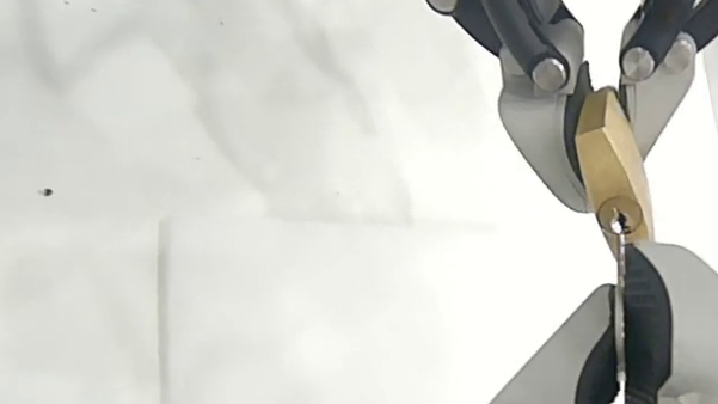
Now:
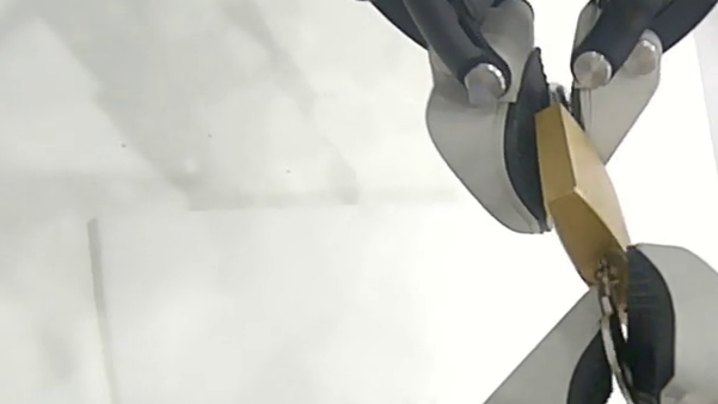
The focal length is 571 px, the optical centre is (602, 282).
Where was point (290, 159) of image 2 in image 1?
[346, 183]
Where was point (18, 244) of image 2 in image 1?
[95, 236]
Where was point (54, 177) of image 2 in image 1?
[134, 179]
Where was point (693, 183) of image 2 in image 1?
out of view
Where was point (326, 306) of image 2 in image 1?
[369, 323]
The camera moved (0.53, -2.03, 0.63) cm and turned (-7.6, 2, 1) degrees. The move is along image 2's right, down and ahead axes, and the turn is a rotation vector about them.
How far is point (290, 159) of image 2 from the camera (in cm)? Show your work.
Match in image 1: (346, 183)
Lens distortion: too large to triangulate
Estimated depth ≈ 20.1 cm
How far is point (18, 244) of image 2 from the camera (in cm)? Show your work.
Match in image 1: (95, 236)
Lens distortion: too large to triangulate
Estimated depth ≈ 13.9 cm
